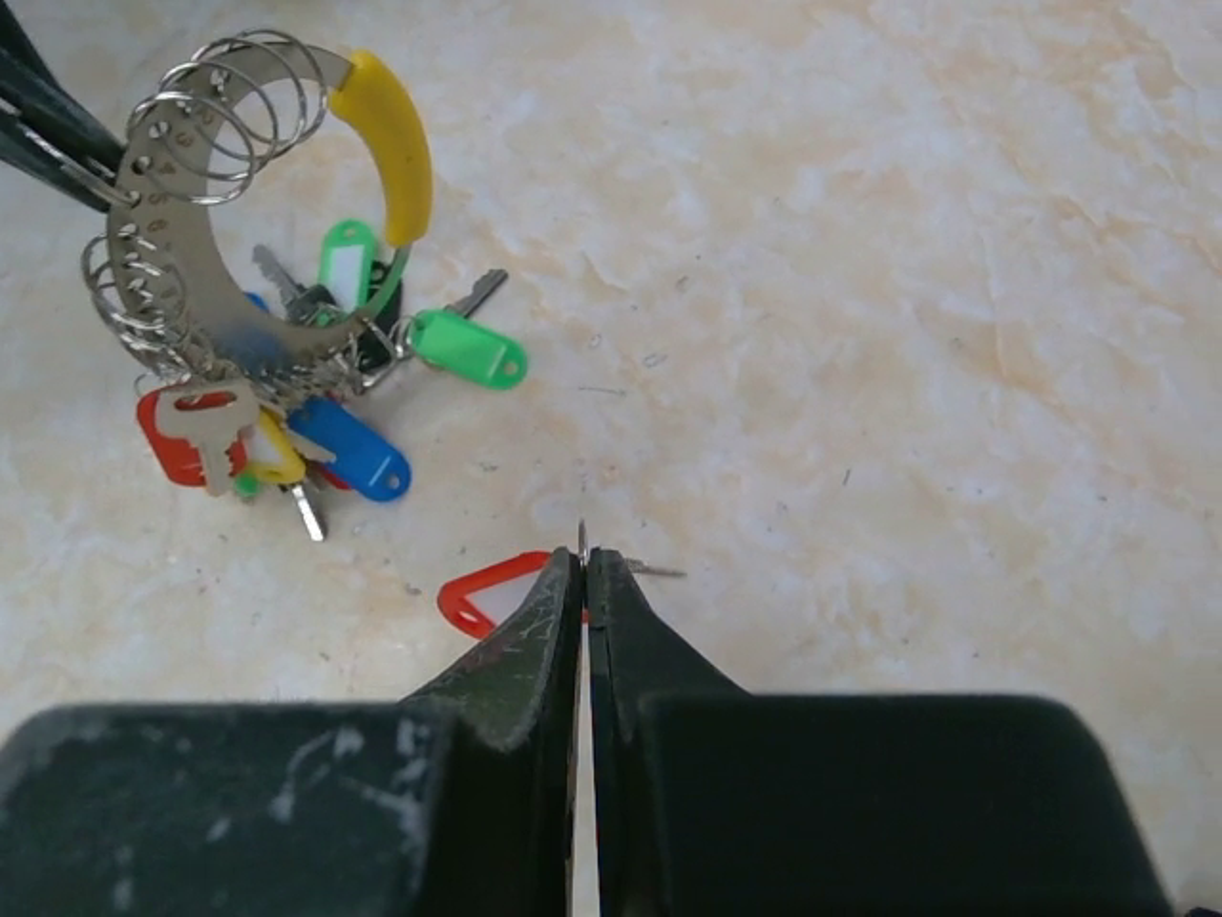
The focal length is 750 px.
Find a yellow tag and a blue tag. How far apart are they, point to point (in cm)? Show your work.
Yellow tag: pixel (273, 459), depth ≈ 23.1 cm
Blue tag: pixel (371, 467), depth ≈ 26.6 cm
Gap across the image ≈ 1.9 cm
Depth gap = 26.6 − 23.1 = 3.5 cm
Distance = √(gap across the image² + depth gap²) = √(1.9² + 3.5²) = 4.0 cm
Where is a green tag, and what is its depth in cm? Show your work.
Location: (443, 339)
Opposite edges: (411, 324), (524, 374)
Size in the image = √((524 − 411)² + (374 − 324)²) = 124 px
Real size ≈ 4.8 cm
Depth = focal length × real size ÷ size in the image = 750 × 4.8 ÷ 124 = 29.0 cm
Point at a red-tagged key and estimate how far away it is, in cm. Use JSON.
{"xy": [180, 459], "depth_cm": 21.5}
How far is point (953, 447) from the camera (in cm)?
31.0
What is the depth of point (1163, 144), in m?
0.367
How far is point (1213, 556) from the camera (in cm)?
30.7
